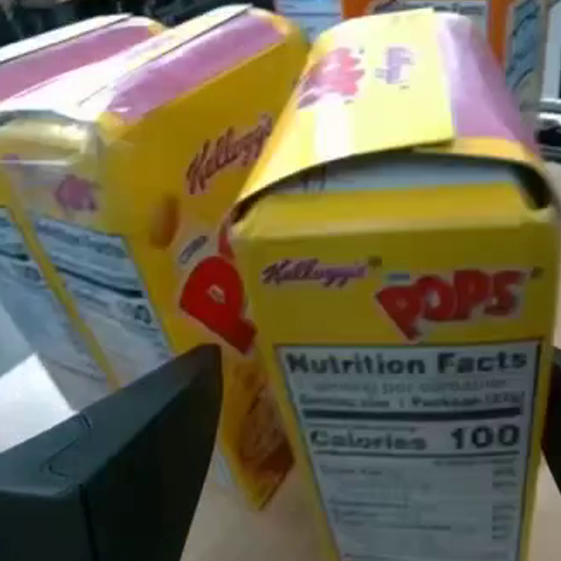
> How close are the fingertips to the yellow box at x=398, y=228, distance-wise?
2.0 in
